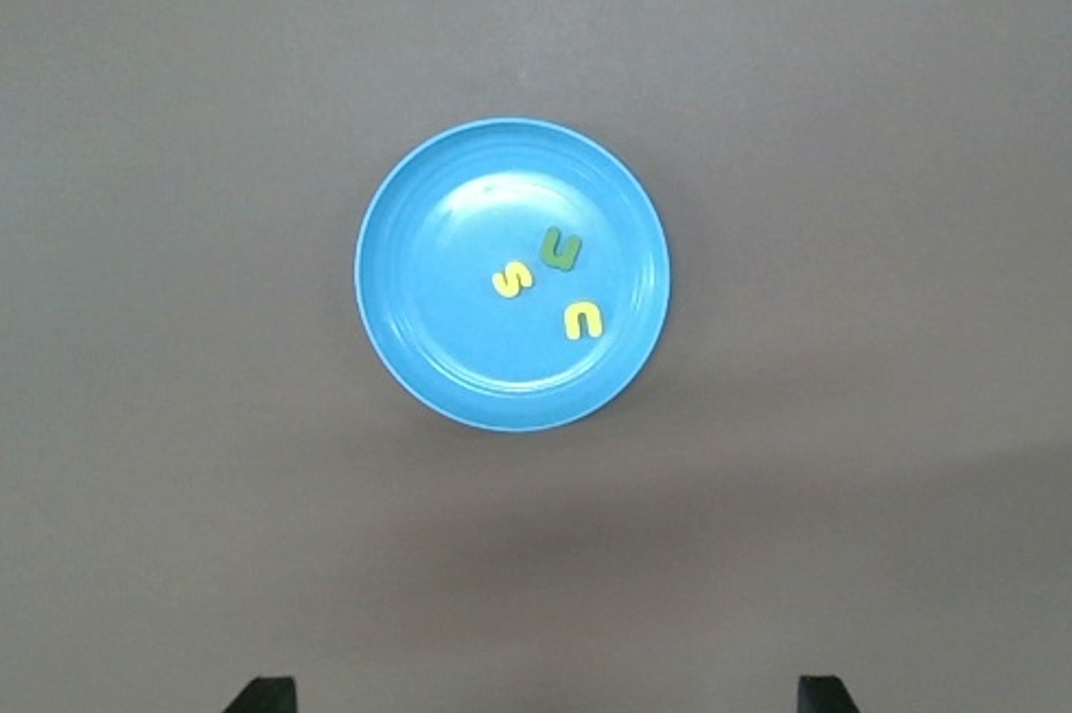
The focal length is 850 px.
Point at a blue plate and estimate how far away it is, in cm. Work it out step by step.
Pixel: (445, 322)
Edges: (355, 275), (670, 275)
Span in pixels = 670 - 355 = 315 px
Actual span ~ 19.7 cm
Depth = focal length * actual span / span in pixels = 850 * 19.7 / 315 = 53.2 cm
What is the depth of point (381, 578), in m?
0.595
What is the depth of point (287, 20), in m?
0.520
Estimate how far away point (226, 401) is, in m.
0.567
